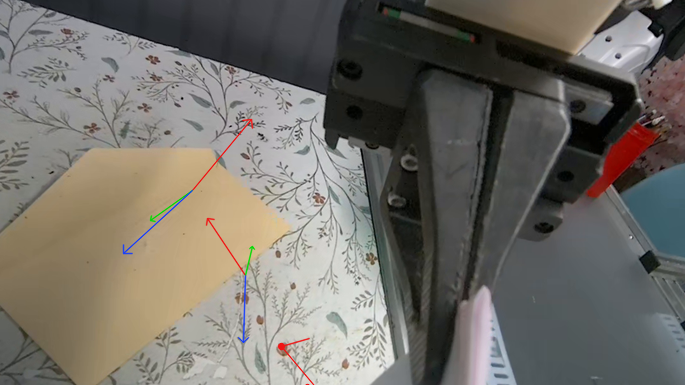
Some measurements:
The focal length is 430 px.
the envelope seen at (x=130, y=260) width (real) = 6.1 in
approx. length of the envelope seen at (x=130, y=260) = 8.7 in
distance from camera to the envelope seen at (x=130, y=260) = 14.3 in
